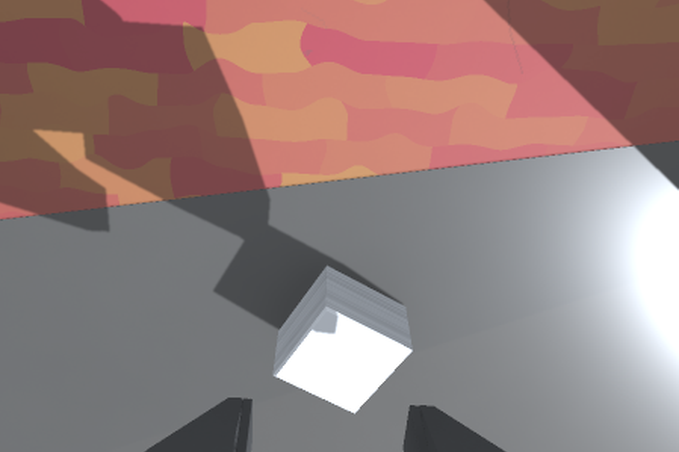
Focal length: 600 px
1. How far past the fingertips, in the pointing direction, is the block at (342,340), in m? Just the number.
0.023
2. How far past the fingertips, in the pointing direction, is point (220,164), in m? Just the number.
0.044
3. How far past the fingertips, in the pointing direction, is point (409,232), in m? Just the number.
0.043
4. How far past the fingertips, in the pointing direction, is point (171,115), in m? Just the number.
0.044
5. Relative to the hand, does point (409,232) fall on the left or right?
right
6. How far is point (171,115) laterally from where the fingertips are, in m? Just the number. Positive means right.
-0.042
